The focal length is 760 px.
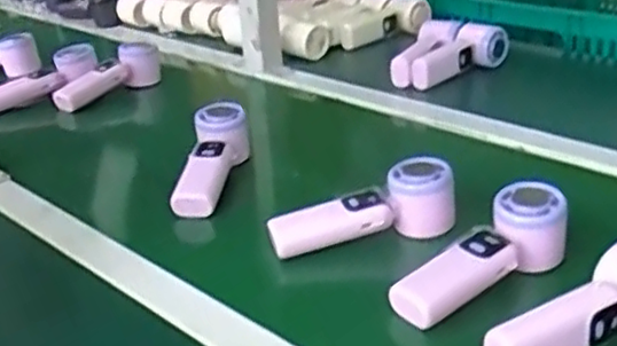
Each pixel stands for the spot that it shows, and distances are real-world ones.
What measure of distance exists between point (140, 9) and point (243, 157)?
26.12 inches

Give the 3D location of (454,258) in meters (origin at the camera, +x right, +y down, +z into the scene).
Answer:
(0.114, 0.067, 0.597)

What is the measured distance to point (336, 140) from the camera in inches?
54.13

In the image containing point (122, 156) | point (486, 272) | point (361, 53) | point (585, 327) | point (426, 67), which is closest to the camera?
point (585, 327)

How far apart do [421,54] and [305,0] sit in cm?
37.3

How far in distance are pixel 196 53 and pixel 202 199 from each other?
55.1 centimetres

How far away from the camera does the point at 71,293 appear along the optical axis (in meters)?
0.717

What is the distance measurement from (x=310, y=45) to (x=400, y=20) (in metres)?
0.180

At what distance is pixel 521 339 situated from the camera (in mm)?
491

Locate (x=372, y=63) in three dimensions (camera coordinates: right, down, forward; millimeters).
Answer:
(103, -177, 1230)

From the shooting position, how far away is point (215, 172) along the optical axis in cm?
78.9

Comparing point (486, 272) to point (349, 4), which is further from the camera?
point (349, 4)

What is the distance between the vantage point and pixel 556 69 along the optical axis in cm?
110.4

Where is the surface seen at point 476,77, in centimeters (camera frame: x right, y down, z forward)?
(23.9, -13.6, 108.8)

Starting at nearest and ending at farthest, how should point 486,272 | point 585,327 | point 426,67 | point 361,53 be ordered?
point 585,327 → point 486,272 → point 426,67 → point 361,53

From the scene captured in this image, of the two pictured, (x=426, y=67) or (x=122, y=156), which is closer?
(x=426, y=67)

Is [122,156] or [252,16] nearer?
[252,16]

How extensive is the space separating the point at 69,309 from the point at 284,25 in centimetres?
61.5

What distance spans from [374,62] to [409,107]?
25.0cm

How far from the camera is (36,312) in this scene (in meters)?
0.722

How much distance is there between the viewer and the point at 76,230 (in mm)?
759

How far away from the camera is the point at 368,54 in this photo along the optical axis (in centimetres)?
122.3

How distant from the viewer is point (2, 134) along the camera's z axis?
3.489 feet
